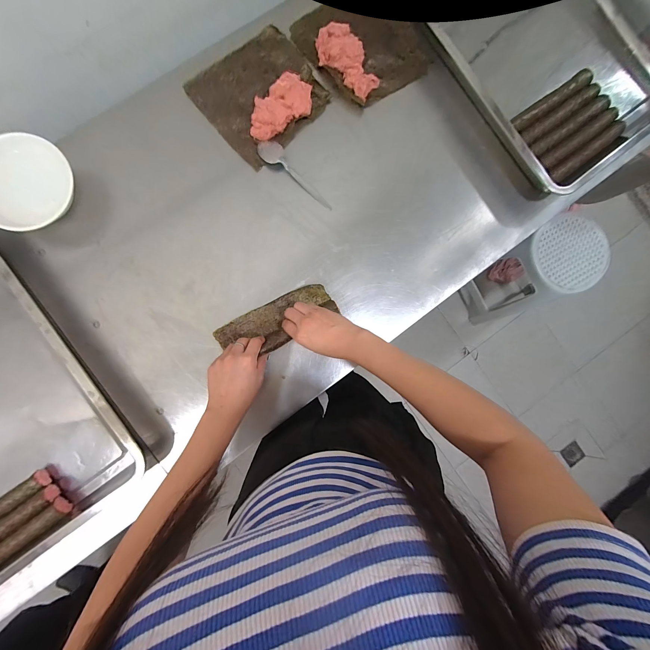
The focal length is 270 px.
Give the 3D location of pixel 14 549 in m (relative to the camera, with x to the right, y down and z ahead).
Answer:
(-0.471, 0.340, 0.416)

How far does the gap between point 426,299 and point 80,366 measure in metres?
0.564

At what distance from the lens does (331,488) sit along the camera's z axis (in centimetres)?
26.3

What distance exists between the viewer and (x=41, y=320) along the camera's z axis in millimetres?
403

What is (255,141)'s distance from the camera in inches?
18.92

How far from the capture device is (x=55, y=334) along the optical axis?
0.413m

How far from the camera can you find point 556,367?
4.770 ft

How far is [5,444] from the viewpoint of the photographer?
1.447 feet

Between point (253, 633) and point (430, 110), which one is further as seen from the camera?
point (430, 110)

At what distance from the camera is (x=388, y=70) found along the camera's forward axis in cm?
49.8

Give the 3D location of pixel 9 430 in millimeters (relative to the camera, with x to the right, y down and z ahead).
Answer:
(-505, 169, 440)

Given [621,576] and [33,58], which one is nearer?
[621,576]

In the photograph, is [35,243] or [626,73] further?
[626,73]

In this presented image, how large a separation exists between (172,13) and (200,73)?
8.5 cm

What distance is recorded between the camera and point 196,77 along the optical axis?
1.563 ft

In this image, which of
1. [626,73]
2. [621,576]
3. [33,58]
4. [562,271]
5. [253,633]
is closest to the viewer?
[253,633]

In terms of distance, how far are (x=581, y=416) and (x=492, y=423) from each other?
1.663 m

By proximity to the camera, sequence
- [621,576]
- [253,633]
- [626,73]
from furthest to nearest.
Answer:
[626,73]
[621,576]
[253,633]

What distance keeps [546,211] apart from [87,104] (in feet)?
2.726

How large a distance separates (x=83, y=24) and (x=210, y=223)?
0.321 meters

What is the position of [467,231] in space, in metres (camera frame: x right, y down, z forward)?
(0.264, -0.174, 0.510)

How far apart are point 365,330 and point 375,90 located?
0.446m

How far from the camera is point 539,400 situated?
1274mm
